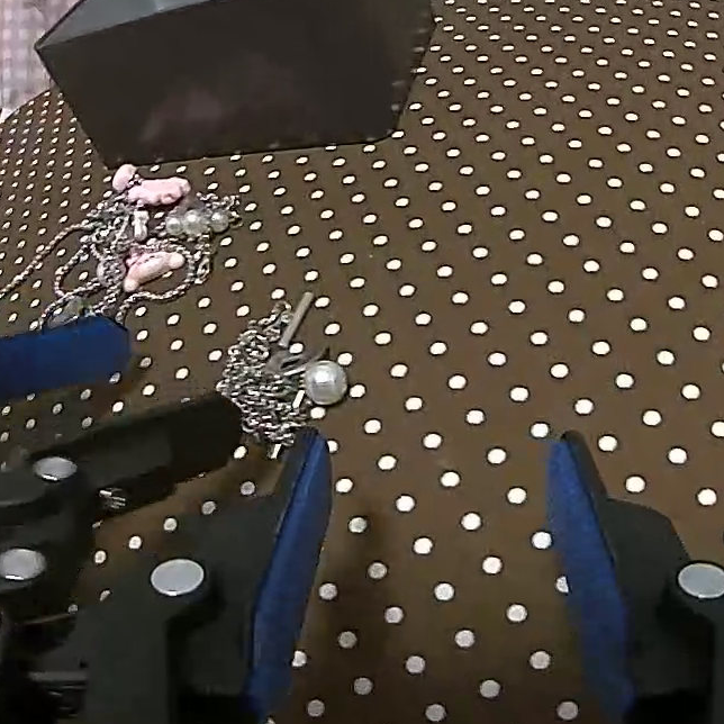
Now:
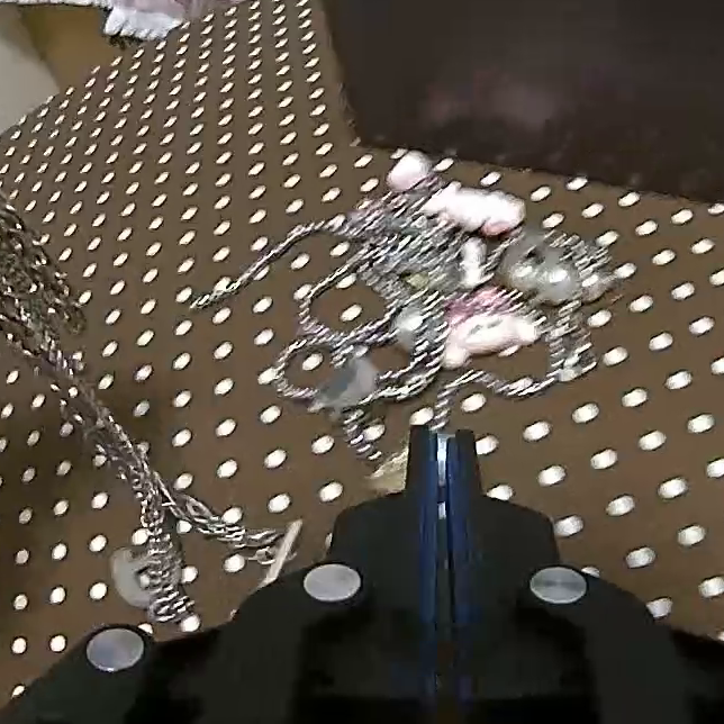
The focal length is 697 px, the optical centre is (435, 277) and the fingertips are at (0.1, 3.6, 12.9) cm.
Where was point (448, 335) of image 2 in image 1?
[125, 274]
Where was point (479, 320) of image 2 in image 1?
[142, 259]
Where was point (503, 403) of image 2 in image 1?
[157, 306]
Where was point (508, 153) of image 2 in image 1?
[195, 146]
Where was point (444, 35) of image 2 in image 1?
[143, 73]
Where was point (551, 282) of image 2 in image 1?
[193, 225]
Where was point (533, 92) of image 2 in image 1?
[209, 97]
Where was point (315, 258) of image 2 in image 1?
[68, 248]
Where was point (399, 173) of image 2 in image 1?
[117, 180]
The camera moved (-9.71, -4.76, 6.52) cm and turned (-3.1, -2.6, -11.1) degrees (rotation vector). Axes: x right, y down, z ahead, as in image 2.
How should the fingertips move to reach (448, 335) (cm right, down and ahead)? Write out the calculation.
Match in image 1: (125, 274)
Lens distortion: too large to triangulate
Depth by eye ≈ 16.5 cm
Right of the camera = (x - centre x) × depth / focal length = (448 - 435) × 16.5 / 697 = 0.3 cm
Down from the camera = (y - centre y) × depth / focal length = (335 - 277) × 16.5 / 697 = 1.4 cm
From the fingertips = (right, down, depth) - fingertips = (0.3, 1.4, 16.5) - (0.1, 3.6, 12.9) = (0.2, -2.2, 3.6) cm
Is that point where the fingertips would close? no
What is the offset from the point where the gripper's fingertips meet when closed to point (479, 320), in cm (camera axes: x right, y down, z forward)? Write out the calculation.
Match in image 1: (142, 259)
Lens distortion: too large to triangulate
Depth by eye ≈ 16.5 cm
Right of the camera = (x - centre x) × depth / focal length = (479 - 435) × 16.5 / 697 = 1.0 cm
Down from the camera = (y - centre y) × depth / focal length = (320 - 277) × 16.5 / 697 = 1.0 cm
From the fingertips = (right, down, depth) - fingertips = (1.0, 1.0, 16.5) - (0.1, 3.6, 12.9) = (0.9, -2.6, 3.6) cm
Is that point where the fingertips would close? no
